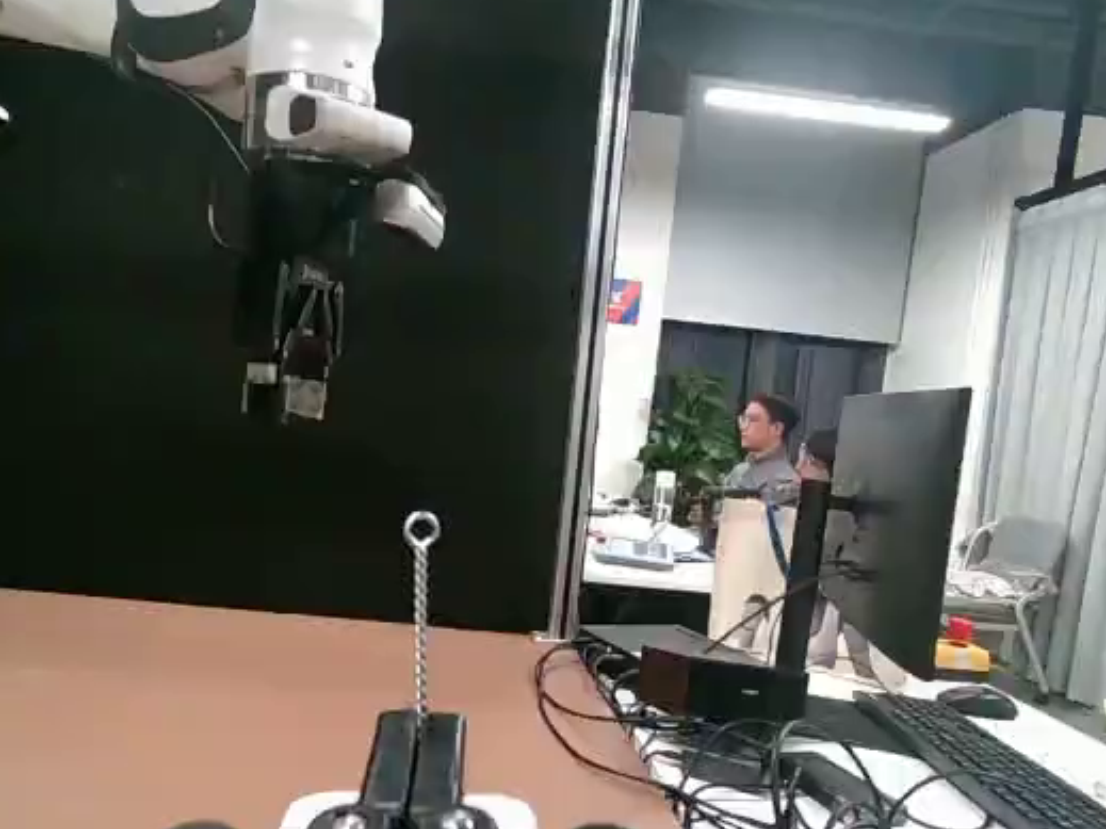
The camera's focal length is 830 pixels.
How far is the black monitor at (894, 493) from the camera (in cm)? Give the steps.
Physical span ≈ 31.6 cm
Edges: (874, 643), (908, 392)
Span in pixels = √((908 − 874)² + (643 − 392)²) = 253 px
Distance from the camera = focal length × physical span ÷ span in pixels = 830 × 31.6 ÷ 253 = 103.7 cm
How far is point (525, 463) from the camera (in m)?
1.356
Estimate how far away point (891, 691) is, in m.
1.279
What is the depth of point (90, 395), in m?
1.330
